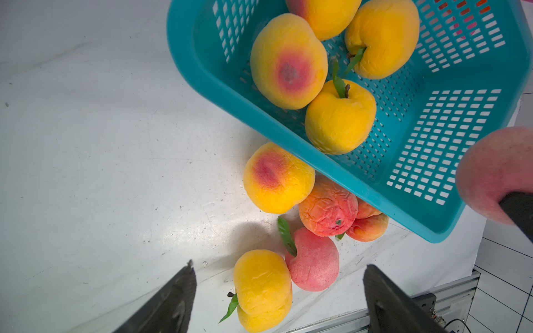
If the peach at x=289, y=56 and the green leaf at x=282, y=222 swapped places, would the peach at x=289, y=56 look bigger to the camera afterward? no
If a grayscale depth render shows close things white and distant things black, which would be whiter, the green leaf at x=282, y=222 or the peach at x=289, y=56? the peach
